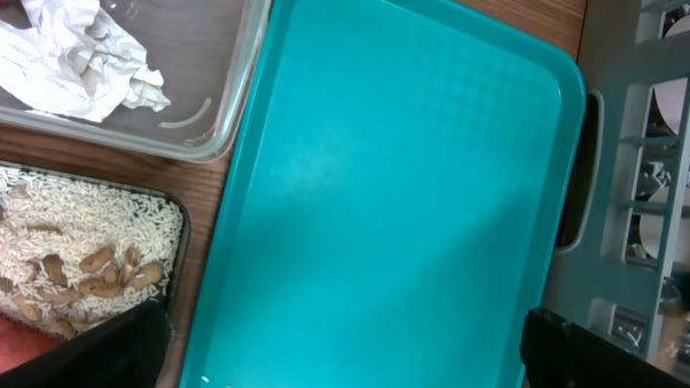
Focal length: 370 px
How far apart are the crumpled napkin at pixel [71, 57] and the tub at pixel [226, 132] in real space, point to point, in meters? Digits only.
0.114
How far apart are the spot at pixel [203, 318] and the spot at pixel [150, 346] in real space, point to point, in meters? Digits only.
0.203
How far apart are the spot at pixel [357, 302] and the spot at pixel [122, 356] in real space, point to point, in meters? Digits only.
0.250
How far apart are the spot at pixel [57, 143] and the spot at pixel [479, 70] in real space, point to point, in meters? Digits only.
0.336
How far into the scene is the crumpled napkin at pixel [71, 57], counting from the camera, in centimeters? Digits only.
21.1
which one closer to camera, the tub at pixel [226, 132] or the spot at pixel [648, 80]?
tub at pixel [226, 132]
